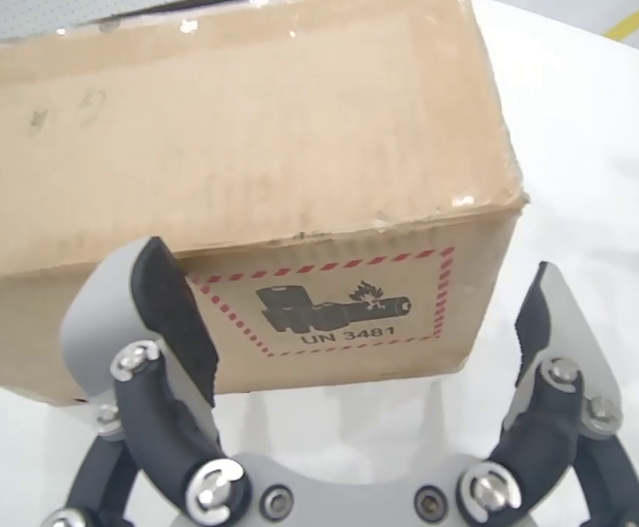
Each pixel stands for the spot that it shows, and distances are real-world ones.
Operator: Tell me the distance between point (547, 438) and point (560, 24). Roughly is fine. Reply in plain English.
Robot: Close to 60 centimeters.
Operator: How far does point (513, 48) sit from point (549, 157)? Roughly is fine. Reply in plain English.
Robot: It comes to 21 centimeters.
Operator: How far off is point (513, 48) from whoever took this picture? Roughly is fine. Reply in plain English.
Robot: Estimated at 43 centimeters.
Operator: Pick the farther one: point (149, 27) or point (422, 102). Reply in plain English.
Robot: That's point (149, 27).
